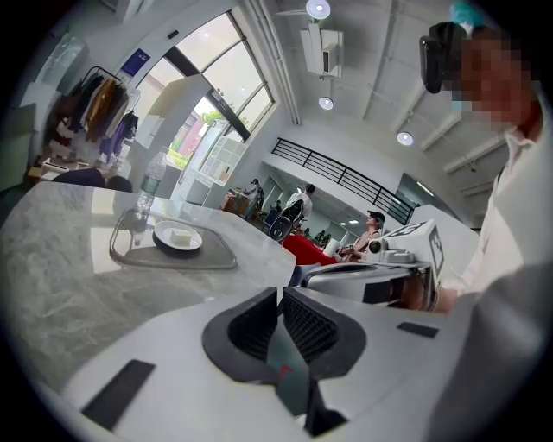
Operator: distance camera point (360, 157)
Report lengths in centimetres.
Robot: about 427.7cm
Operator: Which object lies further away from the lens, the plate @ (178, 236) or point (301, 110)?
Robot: point (301, 110)
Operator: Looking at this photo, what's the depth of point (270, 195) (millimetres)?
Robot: about 7044mm
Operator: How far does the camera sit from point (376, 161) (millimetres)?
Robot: about 4110mm
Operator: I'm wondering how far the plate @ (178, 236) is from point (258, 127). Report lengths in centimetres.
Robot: about 502.9cm
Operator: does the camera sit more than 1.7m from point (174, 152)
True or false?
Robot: true
